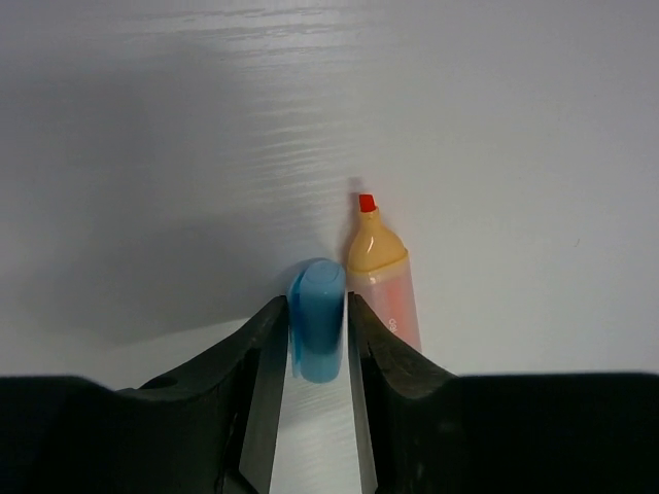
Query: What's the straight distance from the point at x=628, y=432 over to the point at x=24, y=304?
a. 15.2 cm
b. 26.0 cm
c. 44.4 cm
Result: a.
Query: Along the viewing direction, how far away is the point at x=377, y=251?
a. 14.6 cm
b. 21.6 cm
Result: a.
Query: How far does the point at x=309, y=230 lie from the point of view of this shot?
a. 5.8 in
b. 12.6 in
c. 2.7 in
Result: a.
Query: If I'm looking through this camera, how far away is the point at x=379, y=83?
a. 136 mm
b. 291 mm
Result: a.
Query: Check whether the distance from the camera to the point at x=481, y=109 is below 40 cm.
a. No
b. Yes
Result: b.
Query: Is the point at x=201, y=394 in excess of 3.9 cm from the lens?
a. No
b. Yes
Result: b.
